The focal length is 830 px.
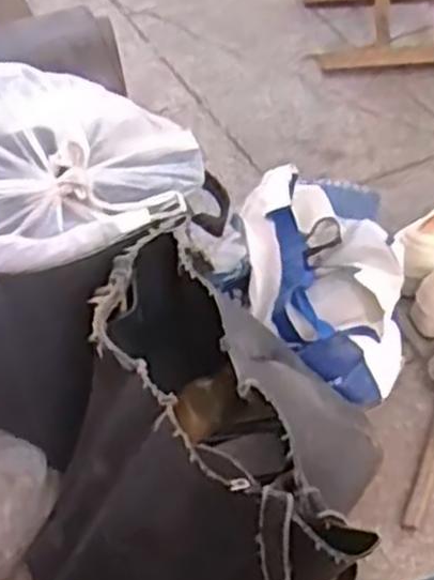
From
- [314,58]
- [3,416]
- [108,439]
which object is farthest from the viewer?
[314,58]

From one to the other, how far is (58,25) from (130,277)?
1.690 ft

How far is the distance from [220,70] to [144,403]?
77.6cm

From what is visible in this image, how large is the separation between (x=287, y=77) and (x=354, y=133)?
159mm

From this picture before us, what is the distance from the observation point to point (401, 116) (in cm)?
115.7

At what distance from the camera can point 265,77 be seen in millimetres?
1240

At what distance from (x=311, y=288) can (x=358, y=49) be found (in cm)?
60.1

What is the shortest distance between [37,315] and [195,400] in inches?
6.22

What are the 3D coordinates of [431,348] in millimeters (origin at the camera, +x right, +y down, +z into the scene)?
(234, 64, 898)

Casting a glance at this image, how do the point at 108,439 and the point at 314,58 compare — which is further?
the point at 314,58

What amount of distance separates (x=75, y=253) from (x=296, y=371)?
0.213 m

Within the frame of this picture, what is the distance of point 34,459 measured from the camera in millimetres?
739

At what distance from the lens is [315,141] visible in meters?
1.145

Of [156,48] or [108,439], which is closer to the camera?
[108,439]

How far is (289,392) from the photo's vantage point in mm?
656

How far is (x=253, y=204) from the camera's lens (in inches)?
31.44

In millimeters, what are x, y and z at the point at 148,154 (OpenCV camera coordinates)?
(-62, -122, 764)

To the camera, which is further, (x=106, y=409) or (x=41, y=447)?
(x=41, y=447)

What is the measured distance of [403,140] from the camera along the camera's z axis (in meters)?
1.128

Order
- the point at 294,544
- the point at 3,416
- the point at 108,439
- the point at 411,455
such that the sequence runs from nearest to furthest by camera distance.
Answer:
the point at 294,544, the point at 108,439, the point at 3,416, the point at 411,455

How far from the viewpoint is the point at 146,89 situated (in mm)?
1211

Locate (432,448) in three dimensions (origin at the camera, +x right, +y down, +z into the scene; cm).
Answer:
(21.6, 15.9, 81.9)

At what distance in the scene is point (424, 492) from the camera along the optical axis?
0.786 metres
